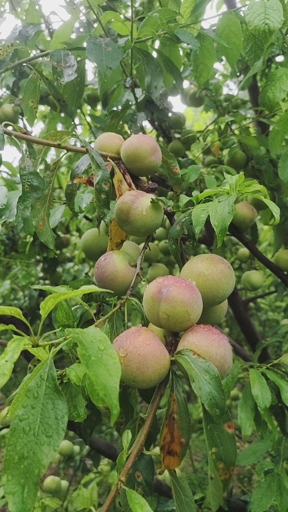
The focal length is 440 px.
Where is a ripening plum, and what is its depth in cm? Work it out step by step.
Pixel: (172, 303)
Edges: (144, 292), (200, 314)
Size in pixels = sqrt((200 - 144)^2 + (314 - 292)^2) = 60 px
Real size ≈ 4.8 cm
Distance = focal length * real size / size in pixels = 440 * 4.8 / 60 = 35.2 cm
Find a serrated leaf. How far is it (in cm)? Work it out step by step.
Pixel: (174, 427)
Edges: (171, 469), (177, 376)
Size in pixels = sqrt((177 - 171)^2 + (469 - 376)^2) = 93 px
Real size ≈ 7.4 cm
Distance = focal length * real size / size in pixels = 440 * 7.4 / 93 = 35.0 cm
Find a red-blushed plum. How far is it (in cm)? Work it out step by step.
Pixel: (142, 357)
Edges: (129, 328), (153, 385)
Size in pixels = sqrt((153 - 129)^2 + (385 - 328)^2) = 62 px
Real size ≈ 4.6 cm
Distance = focal length * real size / size in pixels = 440 * 4.6 / 62 = 32.6 cm
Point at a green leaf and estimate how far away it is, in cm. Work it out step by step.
Pixel: (99, 367)
Edges: (86, 329), (116, 419)
Size in pixels = sqrt((116 - 86)^2 + (419 - 329)^2) = 95 px
Real size ≈ 5.6 cm
Distance = focal length * real size / size in pixels = 440 * 5.6 / 95 = 25.9 cm
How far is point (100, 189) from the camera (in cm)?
40.6
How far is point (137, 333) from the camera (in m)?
0.34
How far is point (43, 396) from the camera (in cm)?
27.5
